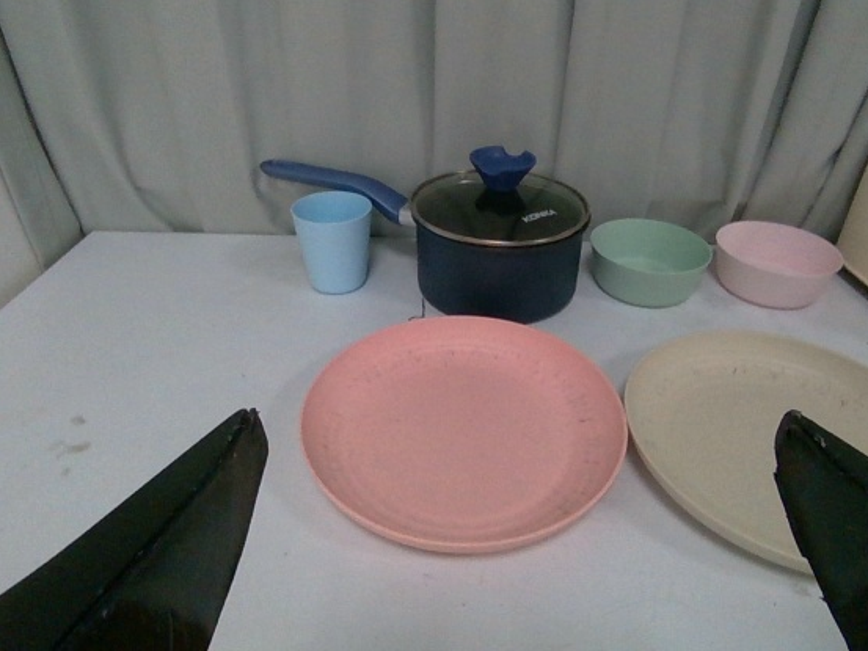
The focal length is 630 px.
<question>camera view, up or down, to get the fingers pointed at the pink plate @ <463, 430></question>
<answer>down</answer>
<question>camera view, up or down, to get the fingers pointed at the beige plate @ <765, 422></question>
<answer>down</answer>
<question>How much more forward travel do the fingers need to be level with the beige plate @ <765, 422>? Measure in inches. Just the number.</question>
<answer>10.7</answer>
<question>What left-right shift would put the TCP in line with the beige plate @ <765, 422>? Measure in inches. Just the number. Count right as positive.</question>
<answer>8.9</answer>
